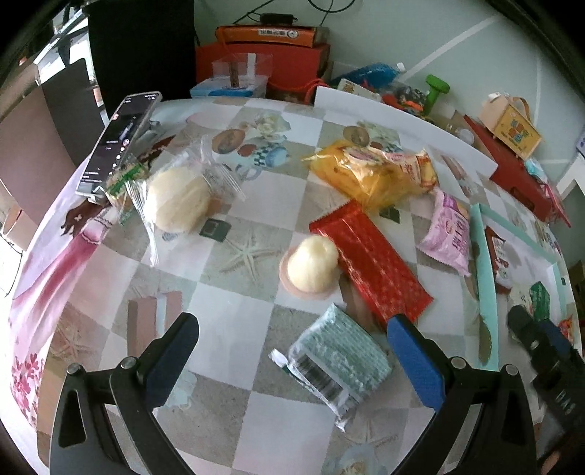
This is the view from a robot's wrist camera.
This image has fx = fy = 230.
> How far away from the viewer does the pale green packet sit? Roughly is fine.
120 millimetres
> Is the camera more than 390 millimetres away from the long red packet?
Nope
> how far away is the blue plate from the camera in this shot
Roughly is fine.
Not in this picture
